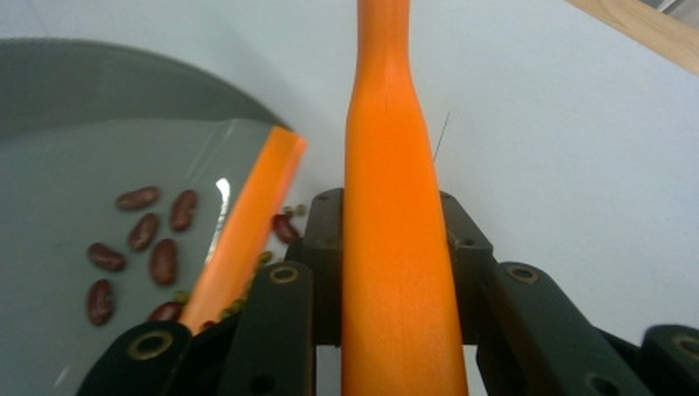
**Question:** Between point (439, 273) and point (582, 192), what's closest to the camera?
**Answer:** Going with point (439, 273).

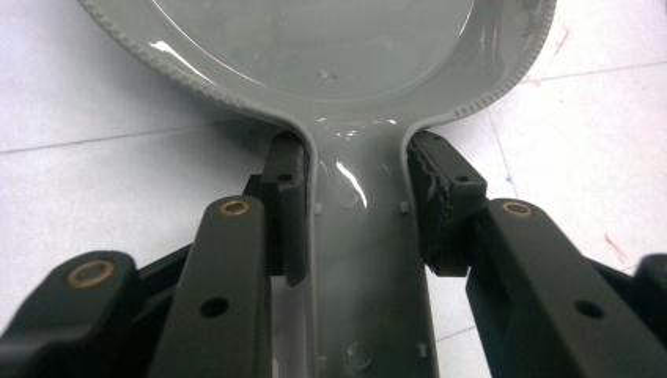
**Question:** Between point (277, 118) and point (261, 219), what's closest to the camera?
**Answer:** Going with point (261, 219).

